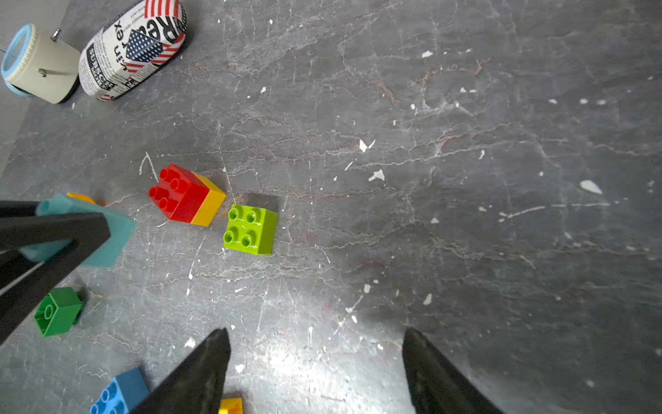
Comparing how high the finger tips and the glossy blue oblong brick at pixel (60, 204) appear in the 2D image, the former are lower.
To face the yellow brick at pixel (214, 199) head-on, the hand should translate 9.1 centimetres left and 0.4 centimetres up.
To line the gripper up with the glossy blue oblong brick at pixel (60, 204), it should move 13.8 centimetres left and 3.4 centimetres up.
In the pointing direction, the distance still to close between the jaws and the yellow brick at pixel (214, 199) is 11.8 centimetres.
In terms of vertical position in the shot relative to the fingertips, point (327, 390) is further down.
